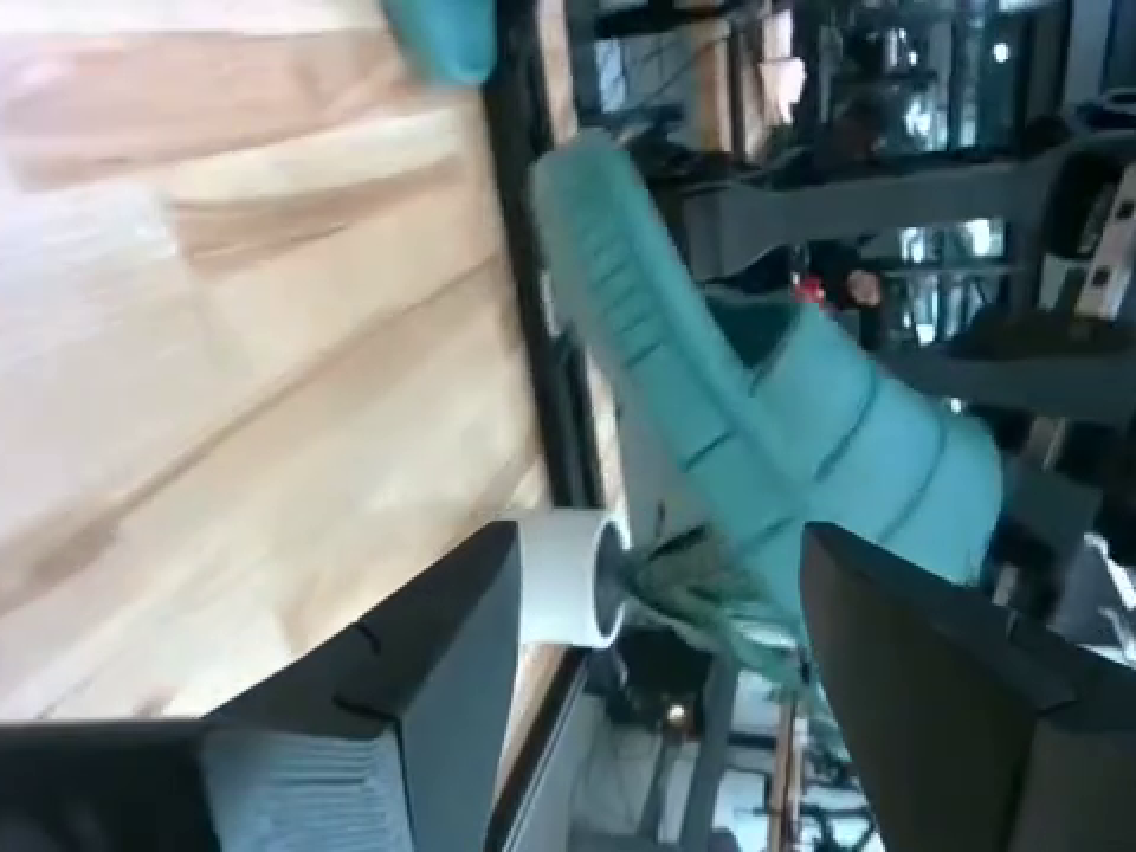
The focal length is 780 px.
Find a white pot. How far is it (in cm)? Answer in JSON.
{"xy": [571, 540], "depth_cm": 52.5}
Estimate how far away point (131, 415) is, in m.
0.262
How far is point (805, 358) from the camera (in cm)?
16.8
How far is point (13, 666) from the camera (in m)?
0.225
